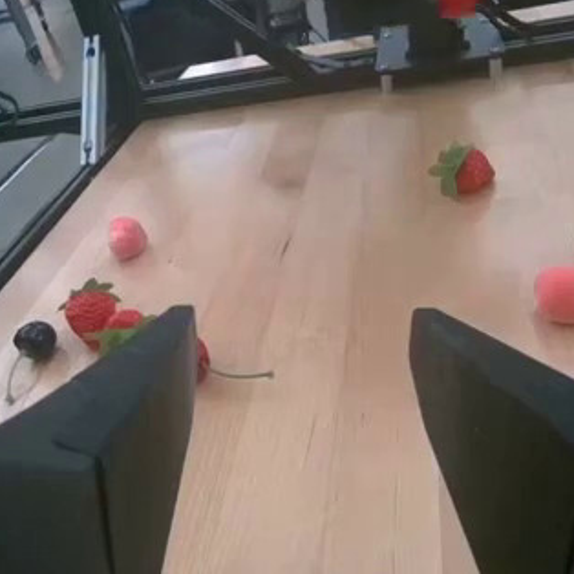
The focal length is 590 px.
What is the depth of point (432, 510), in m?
0.241
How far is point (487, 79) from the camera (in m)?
0.593
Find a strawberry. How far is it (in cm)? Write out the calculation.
Location: (465, 172)
Edge pixels: (440, 184), (483, 155)
Size in pixels = √((483 - 440)² + (184 - 155)²) = 52 px
True size ≈ 3.5 cm
Distance from the camera = focal length · true size / size in pixels = 590 · 3.5 / 52 = 39.7 cm
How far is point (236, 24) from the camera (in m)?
0.647
